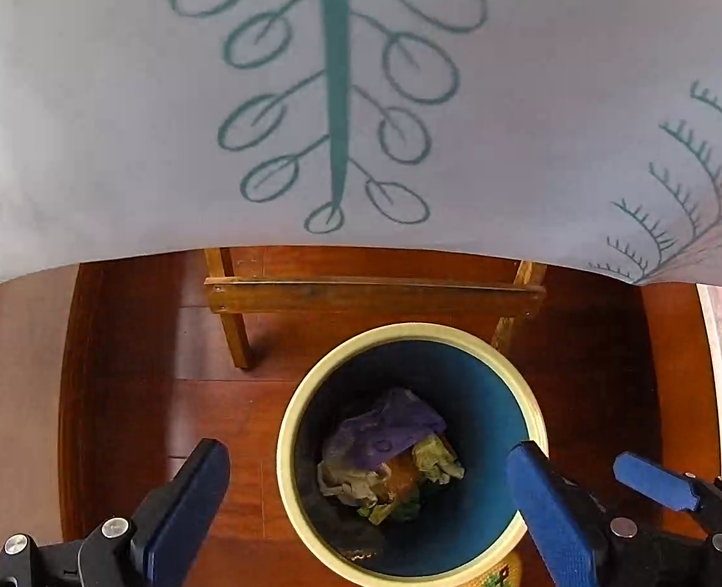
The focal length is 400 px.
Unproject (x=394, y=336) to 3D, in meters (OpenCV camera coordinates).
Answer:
(0.029, 0.037, 0.334)

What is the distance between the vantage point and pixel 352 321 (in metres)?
0.605

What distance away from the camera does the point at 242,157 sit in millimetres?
62

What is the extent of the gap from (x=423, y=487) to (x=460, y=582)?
0.670 ft

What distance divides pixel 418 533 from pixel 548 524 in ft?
1.267

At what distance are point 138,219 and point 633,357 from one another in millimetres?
759

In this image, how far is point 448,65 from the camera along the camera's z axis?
0.145ft

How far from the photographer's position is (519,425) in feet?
1.086

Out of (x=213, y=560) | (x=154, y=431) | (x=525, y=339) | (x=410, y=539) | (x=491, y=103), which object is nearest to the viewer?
(x=491, y=103)

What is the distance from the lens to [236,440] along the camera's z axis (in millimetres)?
532

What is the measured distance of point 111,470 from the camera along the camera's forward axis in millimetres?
493

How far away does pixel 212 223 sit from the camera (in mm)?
80

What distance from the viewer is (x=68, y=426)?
457mm

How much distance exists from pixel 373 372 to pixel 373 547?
0.642ft

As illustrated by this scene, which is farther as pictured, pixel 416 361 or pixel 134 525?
pixel 416 361

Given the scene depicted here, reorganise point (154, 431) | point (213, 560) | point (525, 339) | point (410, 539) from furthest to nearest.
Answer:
point (525, 339) → point (154, 431) → point (213, 560) → point (410, 539)

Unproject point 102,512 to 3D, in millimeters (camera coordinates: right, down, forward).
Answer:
(-427, 339, 465)

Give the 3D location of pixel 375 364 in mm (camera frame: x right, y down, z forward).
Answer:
(15, 71, 392)

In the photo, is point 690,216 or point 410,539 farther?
point 410,539

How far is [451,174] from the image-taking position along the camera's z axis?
0.065 metres

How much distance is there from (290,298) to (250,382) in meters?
0.198

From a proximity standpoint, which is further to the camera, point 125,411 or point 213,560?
point 125,411

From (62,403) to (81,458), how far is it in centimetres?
9.7
